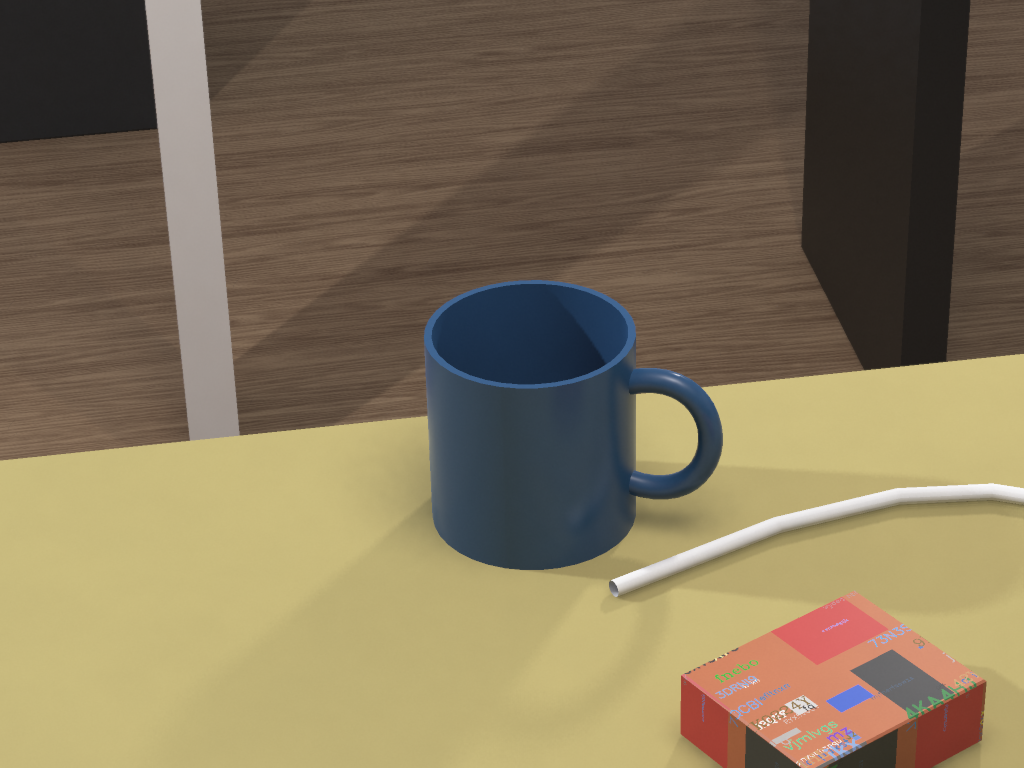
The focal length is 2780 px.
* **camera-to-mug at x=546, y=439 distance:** 1.078 m.
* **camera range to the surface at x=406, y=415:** 2.599 m.
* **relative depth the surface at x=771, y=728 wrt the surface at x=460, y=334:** -0.156 m.
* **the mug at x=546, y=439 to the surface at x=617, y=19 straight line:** 2.316 m.
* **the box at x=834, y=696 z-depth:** 0.991 m.
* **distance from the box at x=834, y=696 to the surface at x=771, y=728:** 0.029 m.
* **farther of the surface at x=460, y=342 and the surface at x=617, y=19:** The surface at x=617, y=19.
